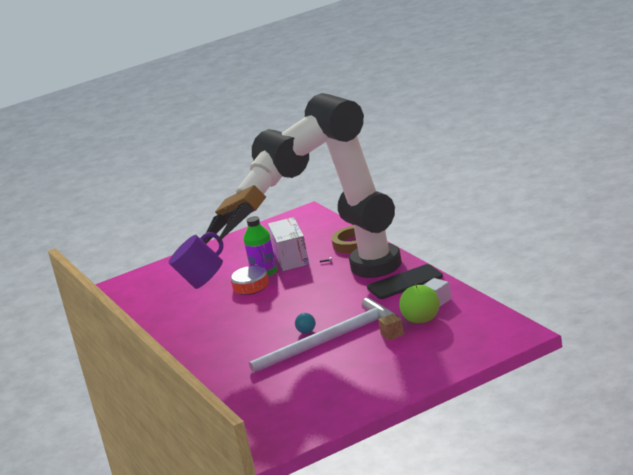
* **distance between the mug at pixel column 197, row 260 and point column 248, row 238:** 0.37 meters
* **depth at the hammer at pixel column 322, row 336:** 2.78 meters
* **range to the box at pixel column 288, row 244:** 3.13 meters
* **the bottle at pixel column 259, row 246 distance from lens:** 3.11 meters
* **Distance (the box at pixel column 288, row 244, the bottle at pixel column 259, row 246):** 0.07 meters
